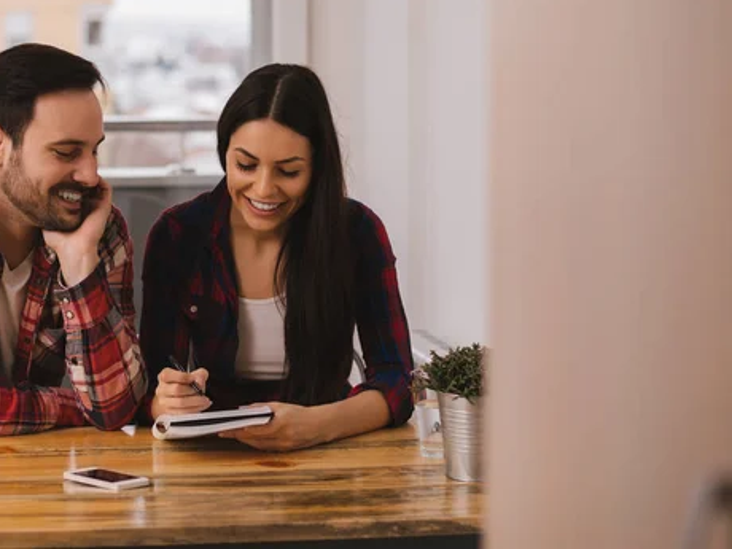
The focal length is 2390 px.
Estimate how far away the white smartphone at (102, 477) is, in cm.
236.9
